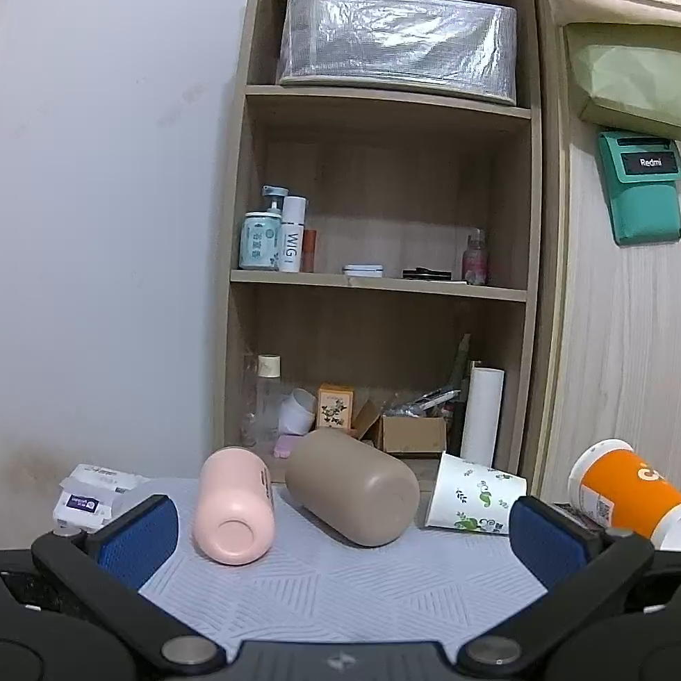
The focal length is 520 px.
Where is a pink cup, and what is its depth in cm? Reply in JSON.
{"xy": [233, 525], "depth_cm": 34.1}
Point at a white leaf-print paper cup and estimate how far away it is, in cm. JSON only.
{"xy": [472, 497], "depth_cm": 41.8}
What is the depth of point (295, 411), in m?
0.97
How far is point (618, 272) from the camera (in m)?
0.69
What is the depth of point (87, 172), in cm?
106.7
